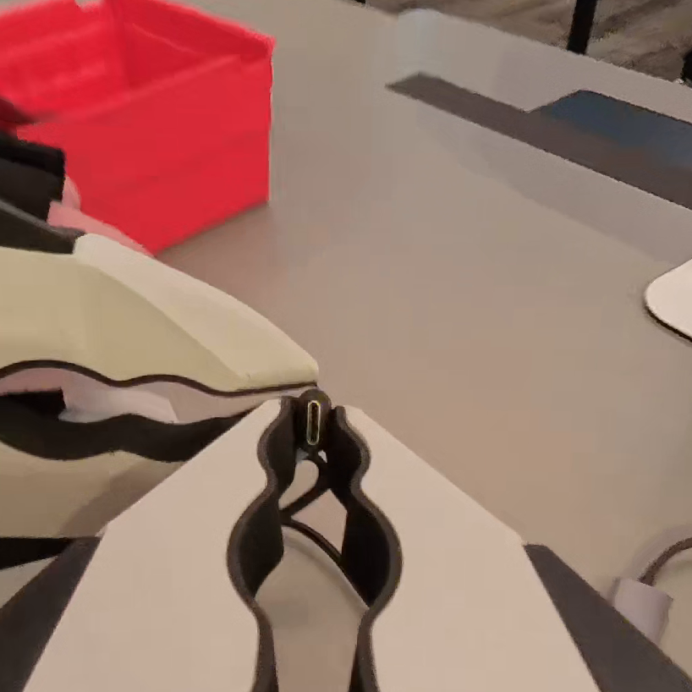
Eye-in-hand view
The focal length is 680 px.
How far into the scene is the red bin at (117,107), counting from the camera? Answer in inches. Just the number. 16.0
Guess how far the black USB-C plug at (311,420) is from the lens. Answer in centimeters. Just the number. 14.1
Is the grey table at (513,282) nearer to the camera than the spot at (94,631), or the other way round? spot at (94,631)
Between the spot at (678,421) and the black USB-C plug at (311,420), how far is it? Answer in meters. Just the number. 0.267
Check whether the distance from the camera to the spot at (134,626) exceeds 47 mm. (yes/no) Yes
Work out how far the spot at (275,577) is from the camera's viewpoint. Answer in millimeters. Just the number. 276
